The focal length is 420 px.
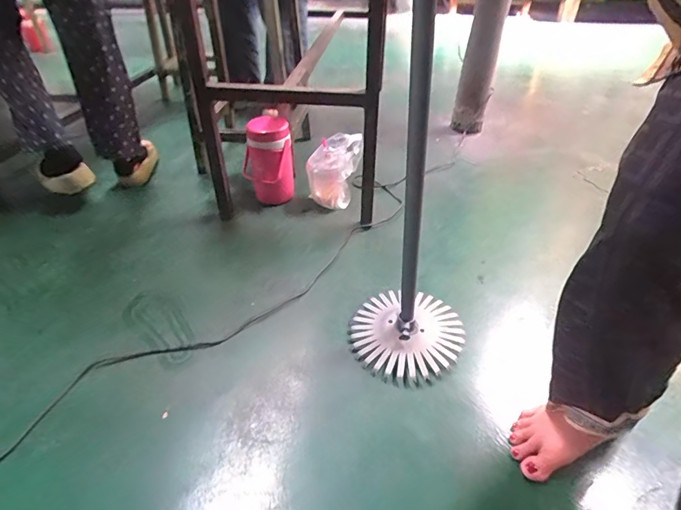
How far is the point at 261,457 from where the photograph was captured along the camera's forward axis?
605 mm

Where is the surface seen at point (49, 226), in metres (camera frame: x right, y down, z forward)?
(-0.740, -0.073, 1.069)

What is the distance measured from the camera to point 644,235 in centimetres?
37.4

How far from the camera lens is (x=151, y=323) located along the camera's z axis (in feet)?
2.663

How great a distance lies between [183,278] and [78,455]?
37.2 cm

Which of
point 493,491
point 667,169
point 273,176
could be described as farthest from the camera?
point 273,176

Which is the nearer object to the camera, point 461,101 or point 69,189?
point 69,189

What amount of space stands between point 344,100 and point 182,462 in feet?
2.359

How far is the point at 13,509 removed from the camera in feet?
1.842

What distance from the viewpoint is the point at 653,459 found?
1.972ft

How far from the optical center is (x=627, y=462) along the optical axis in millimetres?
601

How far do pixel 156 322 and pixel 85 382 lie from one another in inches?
6.01

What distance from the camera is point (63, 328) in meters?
0.807

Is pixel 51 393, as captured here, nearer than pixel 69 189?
Yes

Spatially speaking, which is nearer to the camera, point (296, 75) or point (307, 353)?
point (307, 353)

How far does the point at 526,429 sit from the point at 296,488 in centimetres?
34.5

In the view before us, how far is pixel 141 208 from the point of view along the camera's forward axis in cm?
112.7

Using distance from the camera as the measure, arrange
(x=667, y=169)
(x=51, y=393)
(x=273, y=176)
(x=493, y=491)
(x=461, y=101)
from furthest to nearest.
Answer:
(x=461, y=101), (x=273, y=176), (x=51, y=393), (x=493, y=491), (x=667, y=169)

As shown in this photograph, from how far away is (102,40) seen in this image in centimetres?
109.8

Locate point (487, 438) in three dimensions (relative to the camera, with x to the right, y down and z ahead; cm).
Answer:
(22.2, 27.7, 63.5)

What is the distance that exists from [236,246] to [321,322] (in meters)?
0.325

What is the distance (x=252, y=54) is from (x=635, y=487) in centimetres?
186.1

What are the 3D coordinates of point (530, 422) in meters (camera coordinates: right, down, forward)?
(0.284, 0.251, 0.629)
